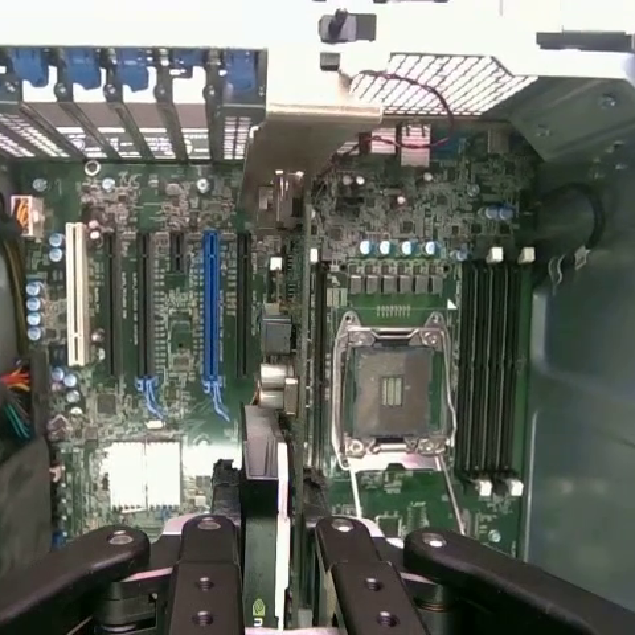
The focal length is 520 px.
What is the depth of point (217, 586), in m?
0.083
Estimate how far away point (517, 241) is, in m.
0.331
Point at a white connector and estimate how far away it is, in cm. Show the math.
Location: (76, 230)
Opposite edges: (76, 222), (79, 365)
Apparent size = √((79 − 76)² + (365 − 222)²) = 143 px
True size ≈ 8.6 cm
Distance from the camera = focal length × true size ÷ apparent size = 520 × 8.6 ÷ 143 = 31.3 cm
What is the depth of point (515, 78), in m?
0.233
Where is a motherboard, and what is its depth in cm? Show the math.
Location: (164, 291)
Opposite edges: (29, 327), (526, 342)
Apparent size = √((526 − 29)² + (342 − 327)²) = 497 px
True size ≈ 31.7 cm
Distance from the camera = focal length × true size ÷ apparent size = 520 × 31.7 ÷ 497 = 33.2 cm
